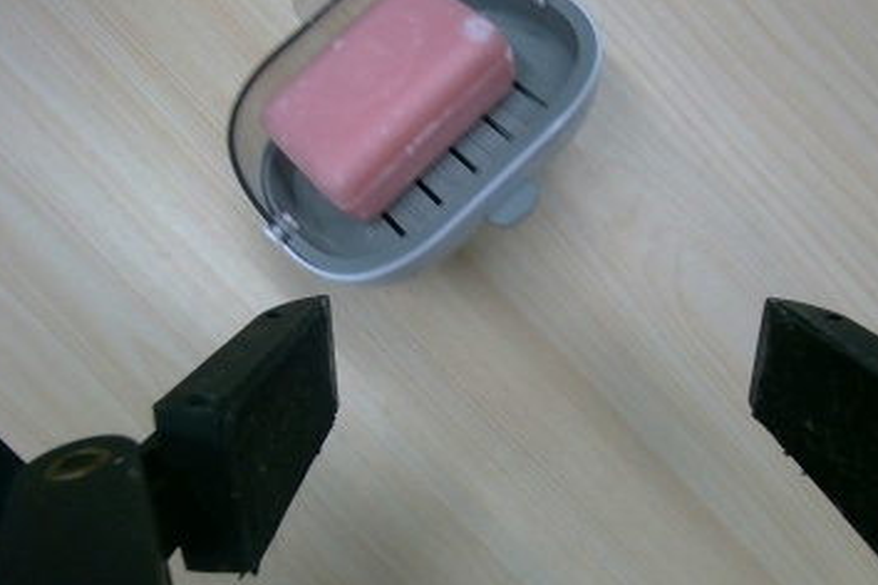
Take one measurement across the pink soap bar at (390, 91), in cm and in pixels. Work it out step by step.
Real span ≈ 5.0 cm
Edge pixels: (339, 38), (446, 149)
Span in the image = √((446 − 339)² + (149 − 38)²) = 154 px
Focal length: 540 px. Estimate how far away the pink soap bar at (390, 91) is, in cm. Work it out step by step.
Depth = focal length × real span ÷ span in the image = 540 × 5.0 ÷ 154 = 17.5 cm
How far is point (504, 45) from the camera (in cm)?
18.1
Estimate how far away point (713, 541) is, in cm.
23.8
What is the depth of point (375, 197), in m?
0.183
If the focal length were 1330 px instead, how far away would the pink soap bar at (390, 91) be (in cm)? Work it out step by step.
Depth = focal length × real span ÷ span in the image = 1330 × 5.0 ÷ 154 = 43.2 cm
